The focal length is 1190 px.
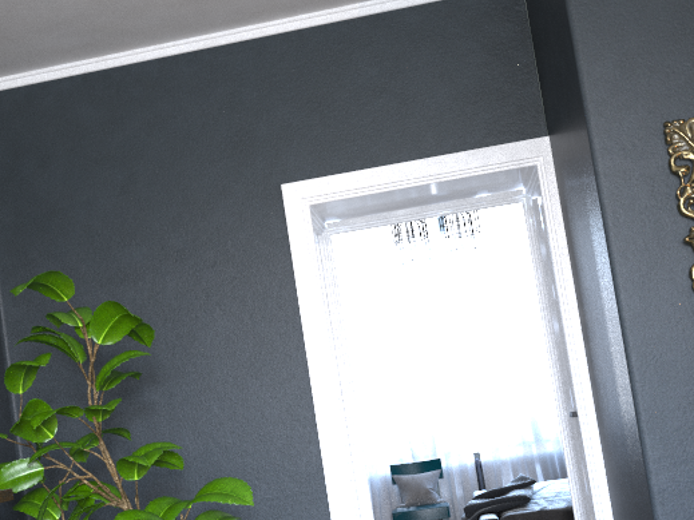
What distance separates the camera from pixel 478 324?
31.4 ft

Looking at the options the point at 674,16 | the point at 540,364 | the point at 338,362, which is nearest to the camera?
the point at 674,16

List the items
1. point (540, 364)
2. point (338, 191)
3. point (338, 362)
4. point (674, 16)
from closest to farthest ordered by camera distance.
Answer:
1. point (674, 16)
2. point (338, 191)
3. point (338, 362)
4. point (540, 364)

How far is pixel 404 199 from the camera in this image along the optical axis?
19.0ft

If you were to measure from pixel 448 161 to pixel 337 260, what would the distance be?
15.2ft

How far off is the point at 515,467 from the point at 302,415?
184 inches

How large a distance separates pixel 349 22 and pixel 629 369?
2145mm

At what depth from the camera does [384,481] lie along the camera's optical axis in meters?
9.52

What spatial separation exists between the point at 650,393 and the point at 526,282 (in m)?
5.72

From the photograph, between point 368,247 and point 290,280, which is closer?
point 290,280

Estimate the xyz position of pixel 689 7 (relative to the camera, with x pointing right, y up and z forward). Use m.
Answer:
(1.08, 0.80, 4.00)

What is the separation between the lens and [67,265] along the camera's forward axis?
525 centimetres

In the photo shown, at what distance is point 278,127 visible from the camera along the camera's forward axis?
17.2ft

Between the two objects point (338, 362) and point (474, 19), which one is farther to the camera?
point (338, 362)

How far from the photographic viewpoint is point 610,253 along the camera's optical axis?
393 centimetres

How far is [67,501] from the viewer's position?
13.6 feet

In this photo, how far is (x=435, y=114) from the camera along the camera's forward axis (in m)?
5.18

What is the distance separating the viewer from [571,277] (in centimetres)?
502

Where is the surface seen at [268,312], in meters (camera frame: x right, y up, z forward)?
(-0.34, -0.23, 5.15)

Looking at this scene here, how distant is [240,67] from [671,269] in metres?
2.22

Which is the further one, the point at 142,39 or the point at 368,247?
the point at 368,247

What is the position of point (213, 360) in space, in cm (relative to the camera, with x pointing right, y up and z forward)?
(-58, -44, 515)

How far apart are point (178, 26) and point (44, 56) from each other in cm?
62
